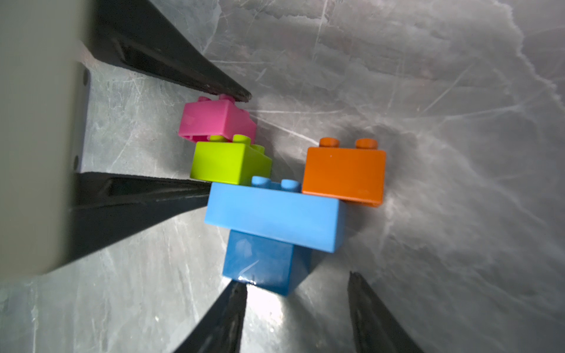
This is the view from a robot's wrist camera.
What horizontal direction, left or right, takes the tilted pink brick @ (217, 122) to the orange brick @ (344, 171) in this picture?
right
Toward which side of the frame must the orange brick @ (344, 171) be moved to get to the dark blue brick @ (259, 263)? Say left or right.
left
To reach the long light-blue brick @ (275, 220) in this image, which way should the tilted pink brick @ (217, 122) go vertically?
down
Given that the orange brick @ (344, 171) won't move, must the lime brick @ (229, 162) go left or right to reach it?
right
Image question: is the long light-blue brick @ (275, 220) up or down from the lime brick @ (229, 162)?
down
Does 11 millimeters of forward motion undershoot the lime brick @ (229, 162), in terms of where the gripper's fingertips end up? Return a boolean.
true
